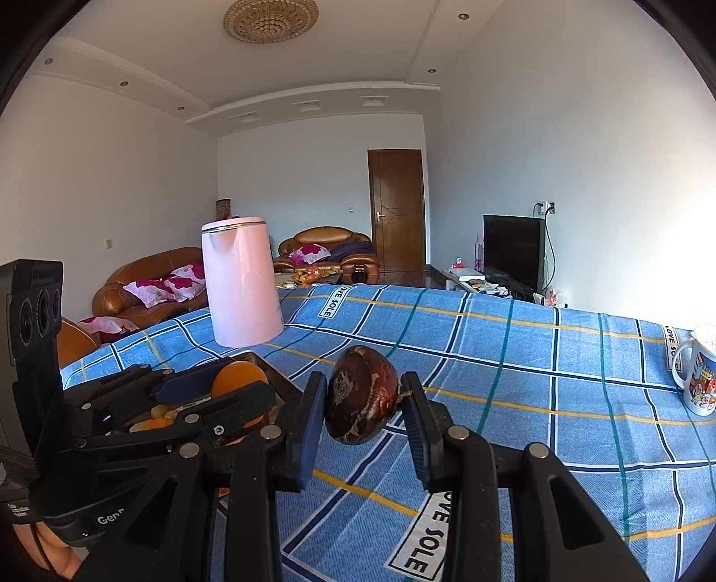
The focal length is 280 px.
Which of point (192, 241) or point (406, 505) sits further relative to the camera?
point (192, 241)

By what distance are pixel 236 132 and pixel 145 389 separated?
5089 mm

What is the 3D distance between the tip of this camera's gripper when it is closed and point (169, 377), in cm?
11.6

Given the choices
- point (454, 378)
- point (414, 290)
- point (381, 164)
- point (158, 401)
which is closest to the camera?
point (158, 401)

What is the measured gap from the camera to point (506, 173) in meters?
1.772

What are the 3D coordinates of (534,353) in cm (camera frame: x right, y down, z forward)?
(23.8, 6.3, 32.2)

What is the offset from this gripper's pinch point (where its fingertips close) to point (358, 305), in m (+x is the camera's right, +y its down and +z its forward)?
(-0.007, -0.041, 0.364)

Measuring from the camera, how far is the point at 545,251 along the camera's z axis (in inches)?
55.11

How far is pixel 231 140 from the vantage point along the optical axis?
3.690 metres

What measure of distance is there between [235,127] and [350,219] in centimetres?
260.4

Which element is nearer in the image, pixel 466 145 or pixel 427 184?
pixel 466 145

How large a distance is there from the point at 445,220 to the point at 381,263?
1.385m

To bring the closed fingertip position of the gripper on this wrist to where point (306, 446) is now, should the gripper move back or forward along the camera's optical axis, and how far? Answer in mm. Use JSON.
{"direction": "back", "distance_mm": 54}

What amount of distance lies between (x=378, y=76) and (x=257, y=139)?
2.278 metres

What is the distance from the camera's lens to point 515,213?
5.786 feet

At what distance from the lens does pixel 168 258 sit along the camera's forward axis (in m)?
2.542

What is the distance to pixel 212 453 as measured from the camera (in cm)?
6.8

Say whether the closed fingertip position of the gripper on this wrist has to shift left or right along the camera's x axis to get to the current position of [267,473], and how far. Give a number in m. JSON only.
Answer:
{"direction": "left", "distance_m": 0.026}

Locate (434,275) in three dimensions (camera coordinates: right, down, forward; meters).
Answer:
(1.127, -0.513, 4.118)

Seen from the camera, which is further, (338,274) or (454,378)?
(338,274)

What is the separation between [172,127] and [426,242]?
442.9cm

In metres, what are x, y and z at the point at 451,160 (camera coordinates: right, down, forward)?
(1.112, -1.831, 2.926)

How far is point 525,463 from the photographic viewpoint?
0.198ft

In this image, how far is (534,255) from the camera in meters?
1.345

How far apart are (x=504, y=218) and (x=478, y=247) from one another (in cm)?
65.0

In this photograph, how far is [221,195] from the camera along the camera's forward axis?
398.9cm

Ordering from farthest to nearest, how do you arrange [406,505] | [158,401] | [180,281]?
[180,281], [406,505], [158,401]
